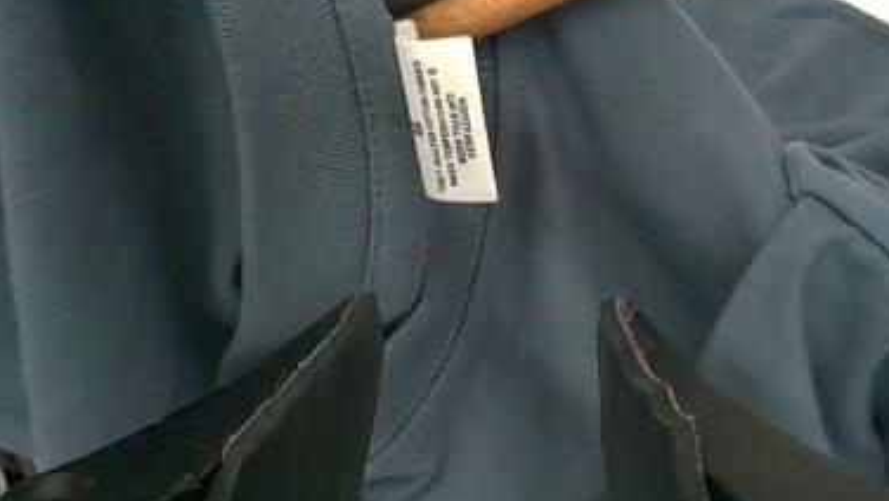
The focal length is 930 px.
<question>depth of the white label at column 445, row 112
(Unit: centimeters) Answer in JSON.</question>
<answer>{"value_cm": 16}</answer>
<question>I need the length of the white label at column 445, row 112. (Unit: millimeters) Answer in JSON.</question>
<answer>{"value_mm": 29}</answer>
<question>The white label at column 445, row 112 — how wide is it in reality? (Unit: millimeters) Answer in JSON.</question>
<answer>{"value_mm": 13}</answer>
